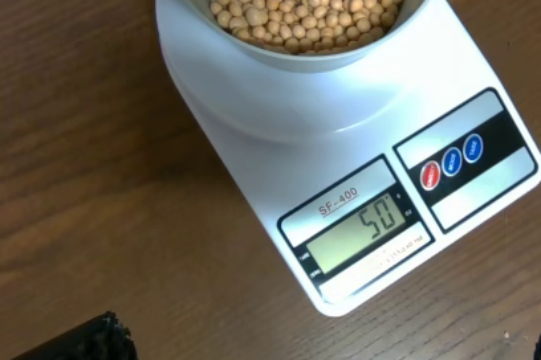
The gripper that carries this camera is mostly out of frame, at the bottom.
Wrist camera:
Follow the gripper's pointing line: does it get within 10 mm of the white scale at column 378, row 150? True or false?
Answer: False
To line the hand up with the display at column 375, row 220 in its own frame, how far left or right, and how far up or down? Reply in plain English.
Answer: Go 21 mm to the right and 40 mm down.
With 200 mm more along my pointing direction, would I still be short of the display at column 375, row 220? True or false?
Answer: False
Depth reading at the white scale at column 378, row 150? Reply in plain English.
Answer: Somewhere near 228 mm.
